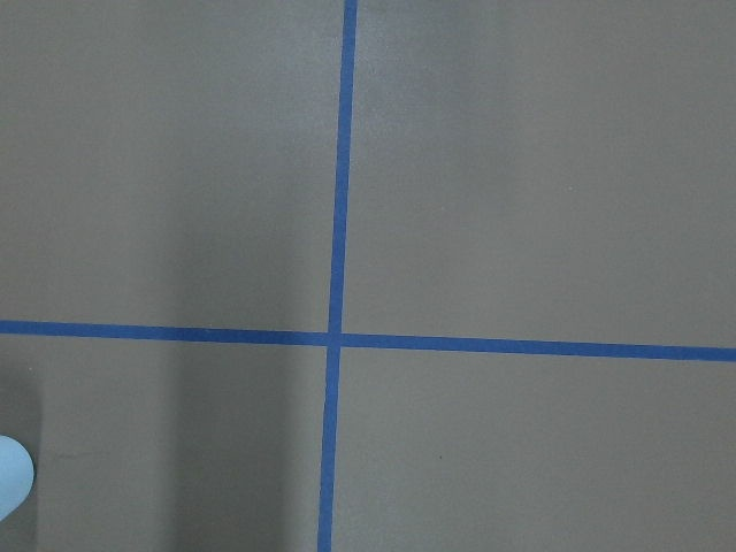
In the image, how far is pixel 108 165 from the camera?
407 millimetres

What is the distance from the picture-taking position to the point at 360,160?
0.411 metres

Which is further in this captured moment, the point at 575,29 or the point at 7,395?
the point at 575,29

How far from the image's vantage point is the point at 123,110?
41.0cm

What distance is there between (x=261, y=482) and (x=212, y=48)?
334 mm

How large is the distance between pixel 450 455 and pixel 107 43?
413mm

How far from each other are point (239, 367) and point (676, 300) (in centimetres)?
33.8

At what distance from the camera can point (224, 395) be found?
0.397 m

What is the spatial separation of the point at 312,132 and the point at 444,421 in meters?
0.243

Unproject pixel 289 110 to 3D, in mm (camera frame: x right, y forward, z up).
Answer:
(-61, 412, 127)

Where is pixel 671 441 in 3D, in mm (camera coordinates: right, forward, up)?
(229, 401, -127)

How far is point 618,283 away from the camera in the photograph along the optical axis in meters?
0.408

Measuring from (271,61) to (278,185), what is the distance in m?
0.099

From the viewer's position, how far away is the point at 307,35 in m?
0.417

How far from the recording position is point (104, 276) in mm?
401

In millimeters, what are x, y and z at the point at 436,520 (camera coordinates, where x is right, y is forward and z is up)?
(51, 393, -183)

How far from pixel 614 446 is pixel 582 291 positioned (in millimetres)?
119

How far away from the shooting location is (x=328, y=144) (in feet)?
1.349

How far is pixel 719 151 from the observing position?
41.6cm
